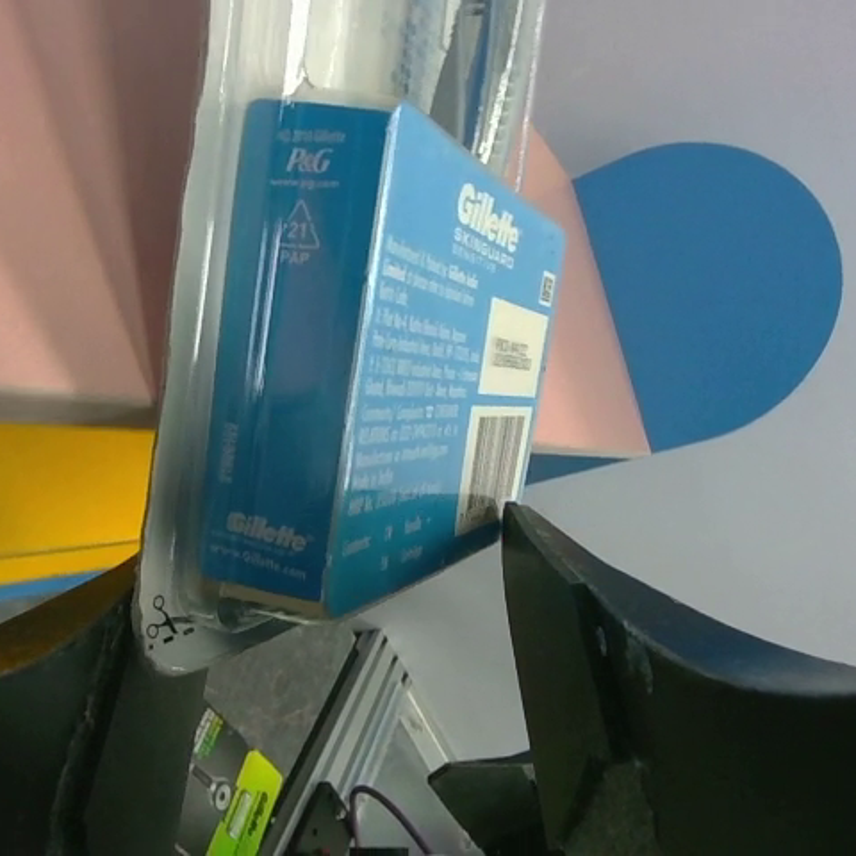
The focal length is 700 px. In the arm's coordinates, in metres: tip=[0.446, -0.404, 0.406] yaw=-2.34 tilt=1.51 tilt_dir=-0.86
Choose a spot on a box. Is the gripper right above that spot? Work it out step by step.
Box: at (391, 277)
Where the gripper would land: (360, 518)
Offset right in the picture ≈ -0.056 m, ignoring height (the point only appears right of the landing spot because of the viewpoint)
Offset up in the picture ≈ -0.001 m
Picture right, in the arm's axes = (cos(yaw), sin(yaw)) = (cos(-2.34), sin(-2.34)) = (-0.696, -0.718)
Picture up, in the arm's axes = (-sin(yaw), cos(yaw)) = (0.718, -0.696)
Move = offset right × picture right + offset up × picture up = -0.056 × (-0.696, -0.718) + (-0.001) × (0.718, -0.696) = (0.038, 0.041) m
Target = tip + move = (0.446, -0.404) + (0.038, 0.041) = (0.484, -0.363) m
Length of the move = √(0.038² + 0.041²) = 0.056 m
Lined up (within 0.02 m)? 0.056 ≥ 0.02, so no
